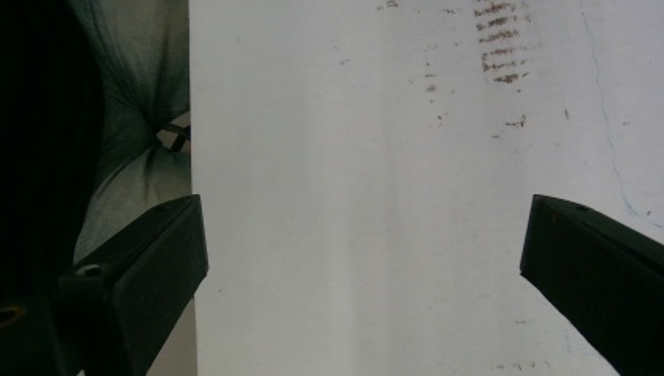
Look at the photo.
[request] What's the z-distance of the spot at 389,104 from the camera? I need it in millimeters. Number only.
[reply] 251
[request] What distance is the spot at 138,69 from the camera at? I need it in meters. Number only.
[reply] 0.428
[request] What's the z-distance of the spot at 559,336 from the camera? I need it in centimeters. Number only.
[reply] 22.1
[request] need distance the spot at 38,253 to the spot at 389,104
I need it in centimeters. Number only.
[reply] 37.3
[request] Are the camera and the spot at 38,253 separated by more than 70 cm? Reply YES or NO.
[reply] NO.
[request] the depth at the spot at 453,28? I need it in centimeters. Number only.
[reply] 25.4
